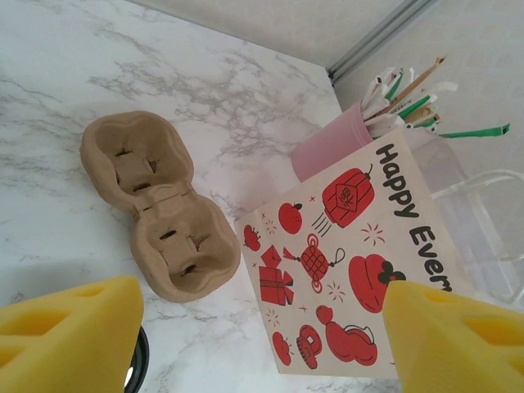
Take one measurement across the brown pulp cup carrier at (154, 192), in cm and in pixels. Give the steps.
Physical size ≈ 21.3 cm
Edges: (111, 115), (210, 291)
Size in the image = √((210 - 111)² + (291 - 115)²) = 202 px
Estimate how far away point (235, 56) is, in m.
0.610
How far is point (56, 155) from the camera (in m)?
0.354
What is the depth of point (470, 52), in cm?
62.5
